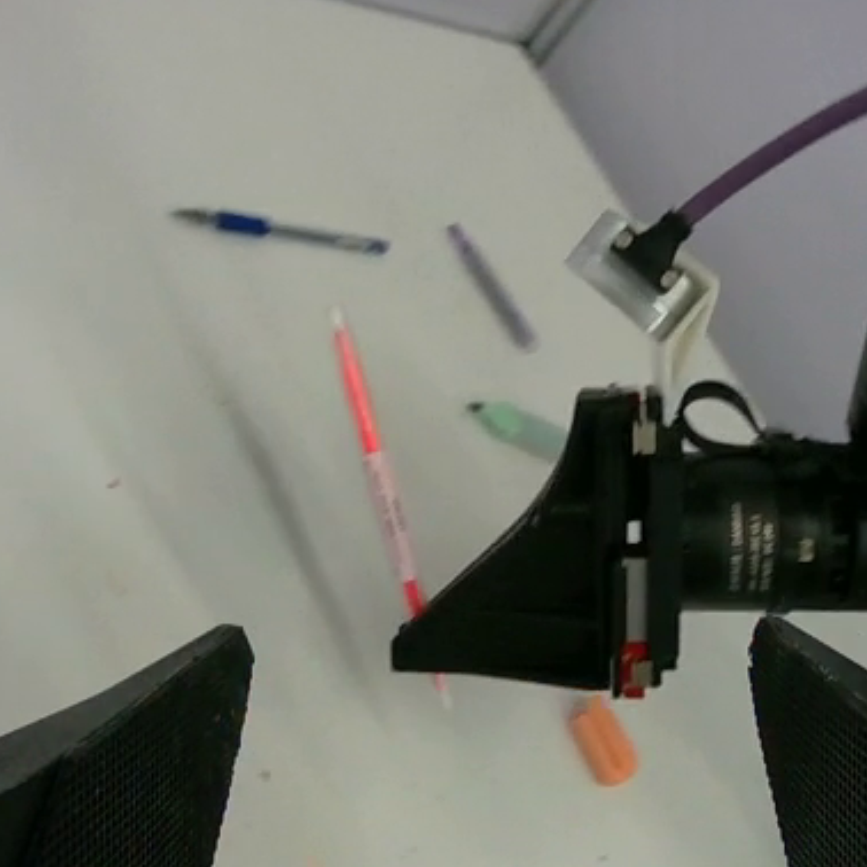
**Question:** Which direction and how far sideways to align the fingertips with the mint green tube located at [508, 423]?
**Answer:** right 0.5 centimeters

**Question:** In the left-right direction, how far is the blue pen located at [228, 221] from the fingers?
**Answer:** left 14.7 centimeters

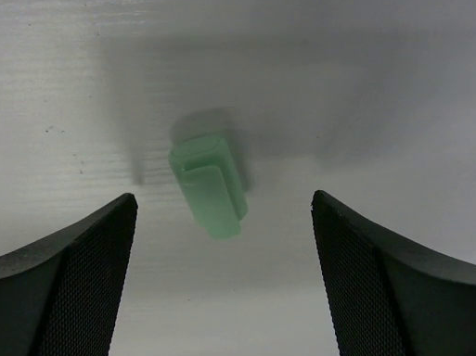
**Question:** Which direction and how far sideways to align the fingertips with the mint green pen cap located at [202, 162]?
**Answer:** left 0.7 centimeters

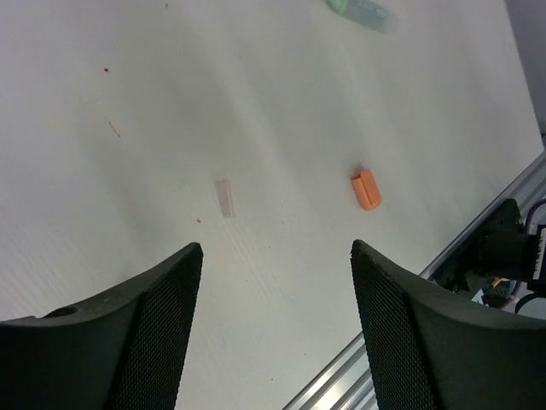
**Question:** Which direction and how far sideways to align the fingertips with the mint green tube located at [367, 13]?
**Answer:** right 9.9 centimeters

